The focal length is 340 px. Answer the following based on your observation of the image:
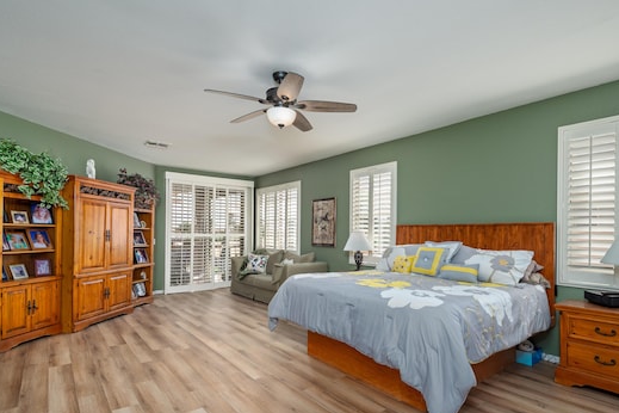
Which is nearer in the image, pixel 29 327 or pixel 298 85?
pixel 298 85

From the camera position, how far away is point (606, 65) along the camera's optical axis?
277cm

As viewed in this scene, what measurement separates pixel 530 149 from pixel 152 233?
5.77 meters

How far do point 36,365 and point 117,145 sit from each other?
3303mm

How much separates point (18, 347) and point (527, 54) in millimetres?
5542

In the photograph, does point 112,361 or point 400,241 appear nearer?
point 112,361

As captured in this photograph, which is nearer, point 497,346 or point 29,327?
point 497,346

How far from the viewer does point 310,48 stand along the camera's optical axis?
8.32ft

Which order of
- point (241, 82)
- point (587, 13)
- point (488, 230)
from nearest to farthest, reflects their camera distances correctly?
point (587, 13) → point (241, 82) → point (488, 230)

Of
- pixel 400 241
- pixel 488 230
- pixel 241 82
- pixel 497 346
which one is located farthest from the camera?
pixel 400 241

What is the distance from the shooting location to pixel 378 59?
2686mm

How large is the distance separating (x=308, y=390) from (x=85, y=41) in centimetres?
307

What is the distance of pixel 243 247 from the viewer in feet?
25.9

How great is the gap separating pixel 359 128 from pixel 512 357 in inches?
120

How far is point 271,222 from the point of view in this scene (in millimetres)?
7577

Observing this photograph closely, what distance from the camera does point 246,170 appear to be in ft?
24.1

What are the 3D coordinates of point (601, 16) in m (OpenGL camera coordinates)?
(1.82, 1.18, -2.14)

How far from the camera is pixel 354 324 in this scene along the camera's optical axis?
8.75ft

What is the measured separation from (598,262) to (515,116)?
165cm

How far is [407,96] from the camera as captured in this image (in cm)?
341

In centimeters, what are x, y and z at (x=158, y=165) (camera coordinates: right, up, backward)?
(-294, 79, -680)

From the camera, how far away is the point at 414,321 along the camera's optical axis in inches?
87.8

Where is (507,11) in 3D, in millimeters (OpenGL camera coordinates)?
(1202, 1179, -2095)
